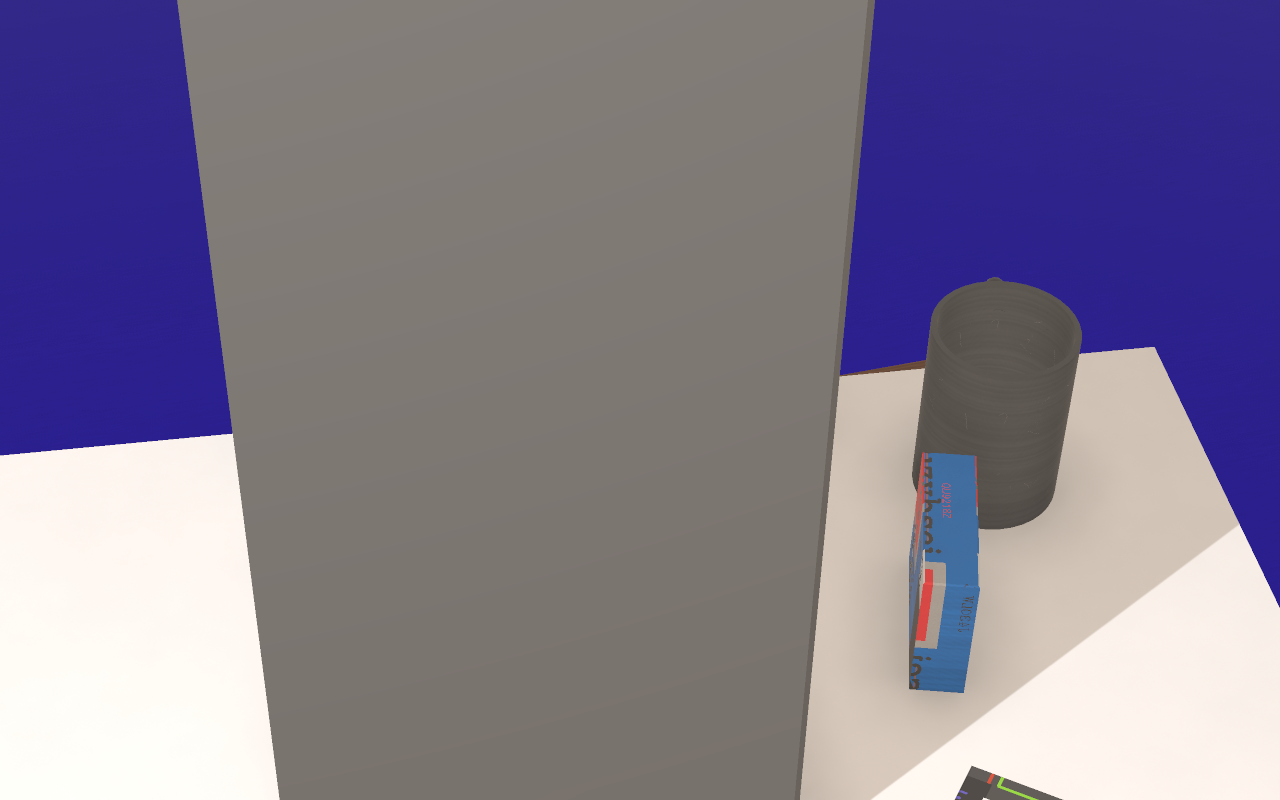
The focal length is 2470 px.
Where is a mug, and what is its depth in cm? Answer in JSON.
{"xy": [999, 404], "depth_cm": 119.3}
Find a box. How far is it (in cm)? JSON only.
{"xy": [943, 573], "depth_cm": 112.4}
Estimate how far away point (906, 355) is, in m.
2.69
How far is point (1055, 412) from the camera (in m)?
1.21
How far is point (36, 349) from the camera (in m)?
2.68
